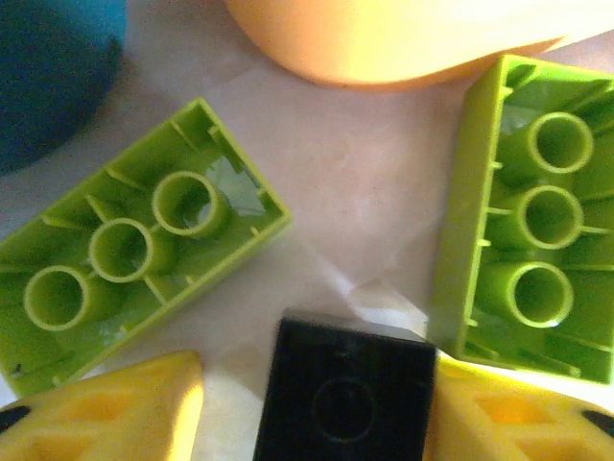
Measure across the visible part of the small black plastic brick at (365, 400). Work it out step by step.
Physical size ≈ 3.1 cm
Endpoints: (268, 384), (429, 411)
Size in the image = sqrt((429 - 268)^2 + (411 - 384)^2) = 163 px
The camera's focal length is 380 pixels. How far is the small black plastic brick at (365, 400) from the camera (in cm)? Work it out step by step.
Distance from the camera = focal length * physical size / size in the image = 380 * 3.1 / 163 = 7.2 cm
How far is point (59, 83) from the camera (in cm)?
7.4
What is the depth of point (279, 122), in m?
0.099
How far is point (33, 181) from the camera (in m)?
0.098
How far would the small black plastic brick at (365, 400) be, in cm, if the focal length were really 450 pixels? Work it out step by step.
Distance from the camera = focal length * physical size / size in the image = 450 * 3.1 / 163 = 8.6 cm
